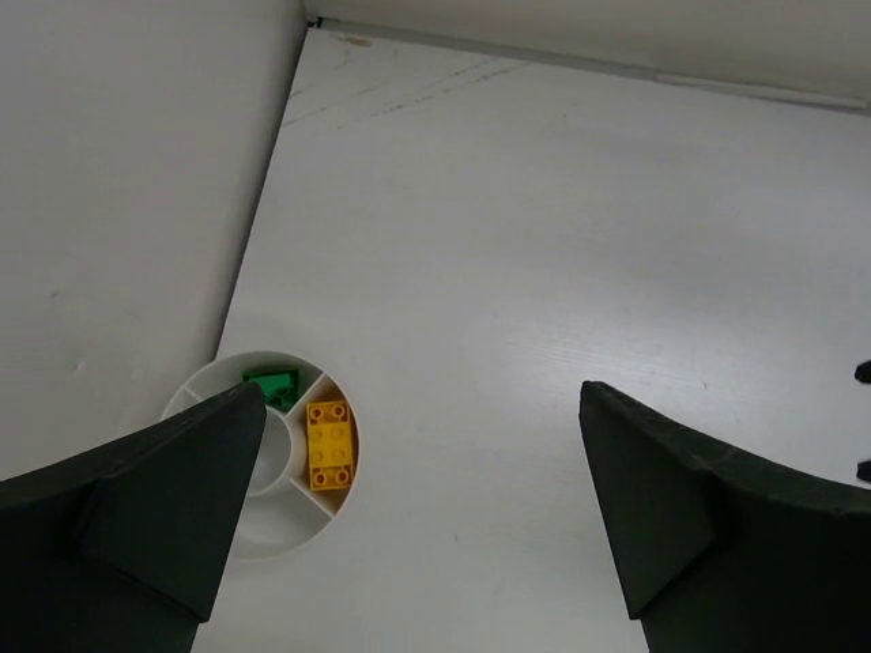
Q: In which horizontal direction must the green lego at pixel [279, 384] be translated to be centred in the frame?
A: Right.
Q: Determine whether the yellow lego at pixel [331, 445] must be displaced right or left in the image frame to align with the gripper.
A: Right.
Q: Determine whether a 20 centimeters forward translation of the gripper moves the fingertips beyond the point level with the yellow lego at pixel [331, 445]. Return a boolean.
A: True
